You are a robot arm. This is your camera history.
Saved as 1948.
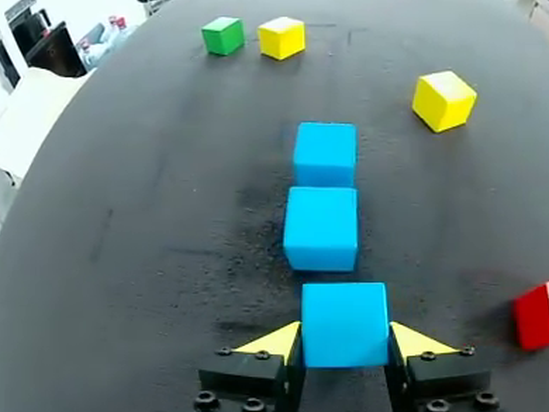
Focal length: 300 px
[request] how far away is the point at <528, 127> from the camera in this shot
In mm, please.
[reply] 171 mm from the camera.
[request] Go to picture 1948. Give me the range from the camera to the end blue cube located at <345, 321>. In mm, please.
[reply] About 94 mm.
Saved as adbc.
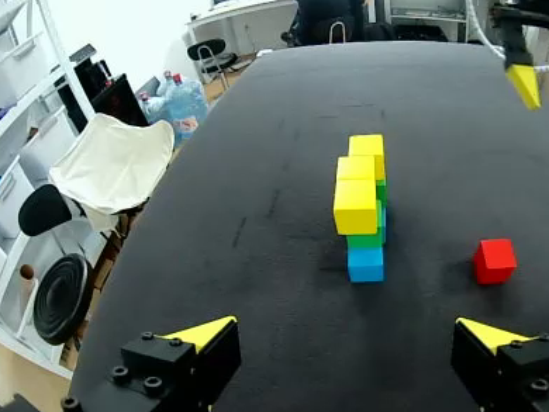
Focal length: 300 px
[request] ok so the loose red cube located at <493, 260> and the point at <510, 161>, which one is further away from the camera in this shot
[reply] The point at <510, 161>.
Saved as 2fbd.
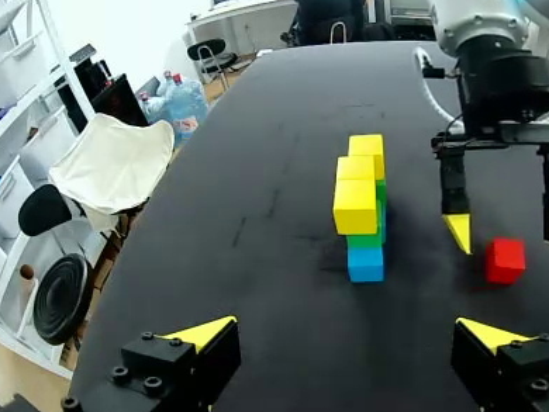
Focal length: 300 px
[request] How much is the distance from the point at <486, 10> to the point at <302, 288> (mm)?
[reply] It comes to 307 mm.
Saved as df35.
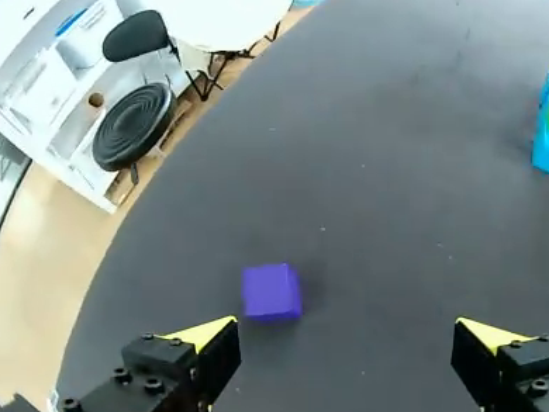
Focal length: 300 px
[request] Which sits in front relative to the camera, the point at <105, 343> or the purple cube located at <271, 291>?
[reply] The purple cube located at <271, 291>, by the look of it.
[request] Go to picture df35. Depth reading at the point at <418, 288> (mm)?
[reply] The point at <418, 288> sits about 177 mm away.
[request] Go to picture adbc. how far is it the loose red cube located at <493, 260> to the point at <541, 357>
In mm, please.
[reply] I'd say 191 mm.
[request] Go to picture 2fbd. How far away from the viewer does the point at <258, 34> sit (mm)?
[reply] Depth: 2991 mm.
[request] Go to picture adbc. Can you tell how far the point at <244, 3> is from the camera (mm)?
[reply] Around 2355 mm.
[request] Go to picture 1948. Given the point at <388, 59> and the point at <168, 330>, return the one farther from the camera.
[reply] The point at <388, 59> lies farther out.
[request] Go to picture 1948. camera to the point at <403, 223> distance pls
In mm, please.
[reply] I'd say 148 mm.
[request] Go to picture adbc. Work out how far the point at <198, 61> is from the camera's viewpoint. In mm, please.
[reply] Maybe 2138 mm.
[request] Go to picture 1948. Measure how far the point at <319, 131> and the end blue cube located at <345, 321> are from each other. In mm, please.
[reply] Just about 98 mm.
